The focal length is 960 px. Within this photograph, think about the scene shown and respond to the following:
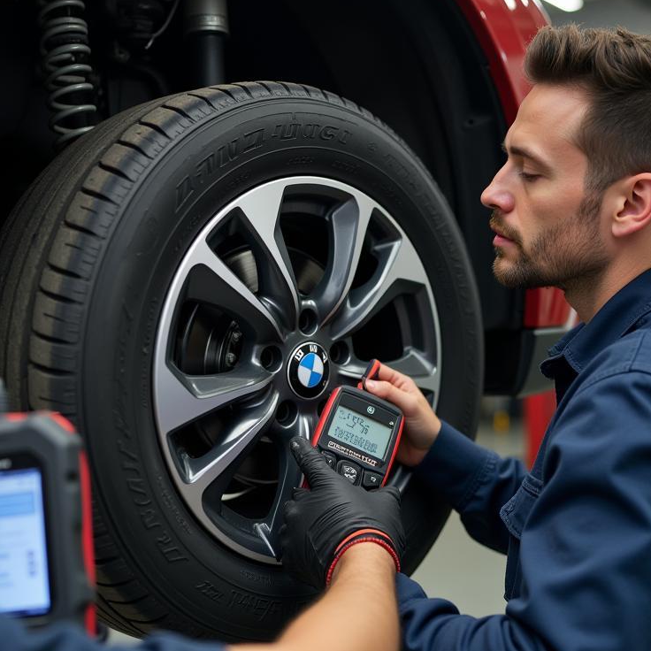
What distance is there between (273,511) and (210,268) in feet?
1.09

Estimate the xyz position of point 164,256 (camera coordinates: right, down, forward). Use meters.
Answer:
(-0.18, -0.08, 1.09)

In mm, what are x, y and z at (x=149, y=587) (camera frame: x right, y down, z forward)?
(-201, 300, 1076)

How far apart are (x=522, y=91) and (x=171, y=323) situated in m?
0.80

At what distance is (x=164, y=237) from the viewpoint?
1.09 metres

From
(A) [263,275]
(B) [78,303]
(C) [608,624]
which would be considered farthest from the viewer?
(A) [263,275]

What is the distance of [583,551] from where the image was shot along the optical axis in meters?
0.86

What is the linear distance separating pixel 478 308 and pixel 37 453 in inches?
37.8

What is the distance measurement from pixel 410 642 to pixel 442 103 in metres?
0.97

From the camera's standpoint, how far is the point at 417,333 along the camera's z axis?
4.76 ft

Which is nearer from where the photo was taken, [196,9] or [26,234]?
[26,234]

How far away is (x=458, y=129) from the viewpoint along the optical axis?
1.64 m

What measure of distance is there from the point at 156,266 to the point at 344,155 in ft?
1.12

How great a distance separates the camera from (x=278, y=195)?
1220 mm

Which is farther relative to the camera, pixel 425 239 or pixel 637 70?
pixel 425 239

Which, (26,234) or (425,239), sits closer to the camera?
(26,234)

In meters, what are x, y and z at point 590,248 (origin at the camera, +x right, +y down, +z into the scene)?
(0.33, -0.09, 1.20)

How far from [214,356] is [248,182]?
0.23 m

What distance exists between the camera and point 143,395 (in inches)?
42.3

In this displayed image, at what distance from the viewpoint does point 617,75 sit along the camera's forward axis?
118cm

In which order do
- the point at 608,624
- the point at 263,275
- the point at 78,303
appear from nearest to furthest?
the point at 608,624 → the point at 78,303 → the point at 263,275

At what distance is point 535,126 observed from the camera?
48.6 inches

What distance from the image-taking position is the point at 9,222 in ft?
3.80
